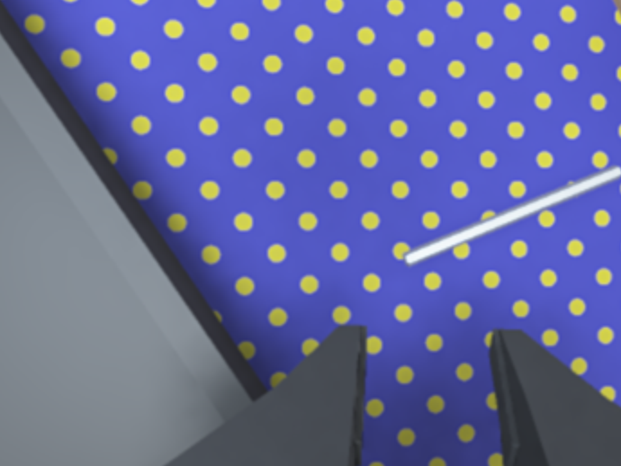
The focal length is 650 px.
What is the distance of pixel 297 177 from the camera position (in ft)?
0.585

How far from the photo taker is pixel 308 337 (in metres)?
0.176

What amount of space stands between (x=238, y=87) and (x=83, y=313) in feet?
0.234

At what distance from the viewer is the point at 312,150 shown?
17.9 centimetres

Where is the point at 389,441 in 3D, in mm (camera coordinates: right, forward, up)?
(22, 175, -58)

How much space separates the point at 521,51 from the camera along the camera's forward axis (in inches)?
7.25

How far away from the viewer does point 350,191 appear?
179mm

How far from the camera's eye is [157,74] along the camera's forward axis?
0.178 metres

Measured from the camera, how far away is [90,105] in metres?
0.177

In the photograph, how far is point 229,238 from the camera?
0.176 m

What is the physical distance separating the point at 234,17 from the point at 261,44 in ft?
0.033

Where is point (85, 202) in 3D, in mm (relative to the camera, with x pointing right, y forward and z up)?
(-46, 139, 6)

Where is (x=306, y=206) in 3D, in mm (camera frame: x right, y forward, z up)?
(-1, 178, 7)

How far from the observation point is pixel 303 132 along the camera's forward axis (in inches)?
7.06
